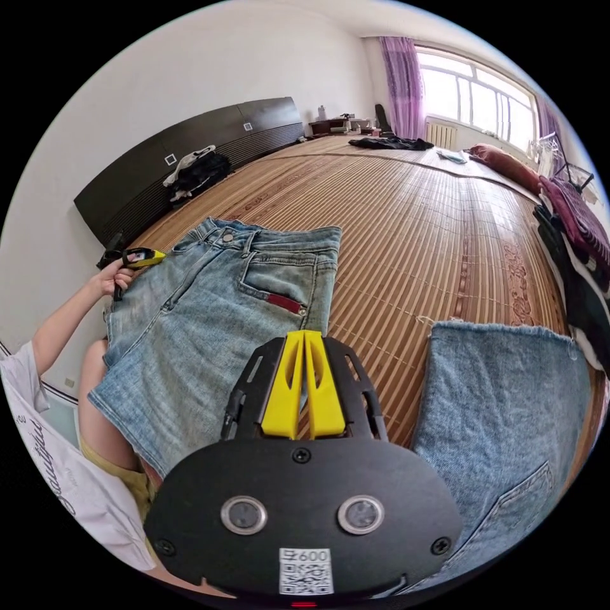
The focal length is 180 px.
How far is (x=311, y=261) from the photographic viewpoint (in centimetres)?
40.9

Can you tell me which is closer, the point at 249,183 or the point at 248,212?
the point at 248,212

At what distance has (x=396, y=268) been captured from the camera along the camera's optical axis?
37.1cm

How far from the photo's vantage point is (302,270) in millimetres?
404

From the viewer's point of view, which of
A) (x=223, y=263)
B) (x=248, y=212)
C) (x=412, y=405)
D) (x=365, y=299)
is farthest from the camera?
(x=248, y=212)

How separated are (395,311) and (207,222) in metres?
0.814

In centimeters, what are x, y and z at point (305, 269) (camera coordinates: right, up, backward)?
(1.0, 10.0, -40.4)

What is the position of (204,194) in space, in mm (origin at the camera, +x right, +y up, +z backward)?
(-797, 971, -1161)

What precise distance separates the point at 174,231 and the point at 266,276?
0.884 meters

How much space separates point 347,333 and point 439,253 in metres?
0.334

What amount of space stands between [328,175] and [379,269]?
724 millimetres

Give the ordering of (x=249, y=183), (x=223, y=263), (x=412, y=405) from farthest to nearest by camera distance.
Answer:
1. (x=249, y=183)
2. (x=223, y=263)
3. (x=412, y=405)

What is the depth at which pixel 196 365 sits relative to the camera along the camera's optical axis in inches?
13.52

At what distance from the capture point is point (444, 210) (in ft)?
1.492

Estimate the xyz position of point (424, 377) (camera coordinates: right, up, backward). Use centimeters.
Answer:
(20.6, -10.7, -24.7)

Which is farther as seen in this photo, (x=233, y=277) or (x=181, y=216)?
(x=181, y=216)

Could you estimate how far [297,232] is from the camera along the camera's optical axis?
468mm

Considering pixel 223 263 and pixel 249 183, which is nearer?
pixel 223 263

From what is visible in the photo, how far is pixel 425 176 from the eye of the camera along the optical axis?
2.056 feet

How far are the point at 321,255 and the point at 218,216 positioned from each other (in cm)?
65.9

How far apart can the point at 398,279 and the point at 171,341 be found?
1.873ft

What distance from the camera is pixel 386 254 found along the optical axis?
1.308ft

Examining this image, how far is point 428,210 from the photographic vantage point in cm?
46.8
